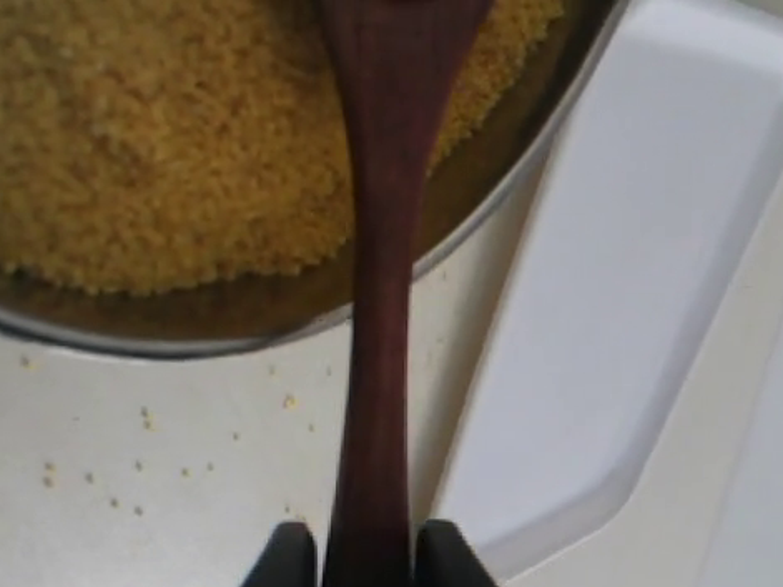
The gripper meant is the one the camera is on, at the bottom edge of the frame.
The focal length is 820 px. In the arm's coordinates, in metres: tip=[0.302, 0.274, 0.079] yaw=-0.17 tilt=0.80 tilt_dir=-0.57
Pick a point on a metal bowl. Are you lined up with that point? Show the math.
Metal bowl: at (245, 315)
Spot straight below the gripper: (72, 327)
Offset right in the picture: about 0.001 m
Offset up in the picture: about 0.033 m
Picture right, in the arm's axes = (cos(yaw), sin(yaw)) = (cos(-0.17), sin(-0.17)) = (0.986, -0.169)
Picture up, in the arm's axes = (-sin(yaw), cos(yaw)) = (0.169, 0.986)
Move = offset right * picture right + offset up * picture up = 0.001 * (0.986, -0.169) + 0.033 * (0.169, 0.986) = (0.007, 0.032) m
Target = tip + move = (0.302, 0.274) + (0.007, 0.032) = (0.309, 0.306) m
Length of the move = sqrt(0.007^2 + 0.032^2) = 0.033 m
Lined up (within 0.02 m)? 0.033 >= 0.02, so no
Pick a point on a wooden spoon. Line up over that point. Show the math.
Wooden spoon: at (396, 50)
Spot straight below the gripper: (72, 327)
Offset right in the picture: about 0.023 m
Offset up in the picture: about 0.067 m
Picture right, in the arm's axes = (cos(yaw), sin(yaw)) = (cos(-0.17), sin(-0.17)) = (0.986, -0.169)
Picture up, in the arm's axes = (-sin(yaw), cos(yaw)) = (0.169, 0.986)
Move = offset right * picture right + offset up * picture up = 0.023 * (0.986, -0.169) + 0.067 * (0.169, 0.986) = (0.034, 0.062) m
Target = tip + move = (0.302, 0.274) + (0.034, 0.062) = (0.336, 0.336) m
Length of the move = sqrt(0.034^2 + 0.062^2) = 0.071 m
Already lined up (within 0.02 m)? 0.071 >= 0.02, so no
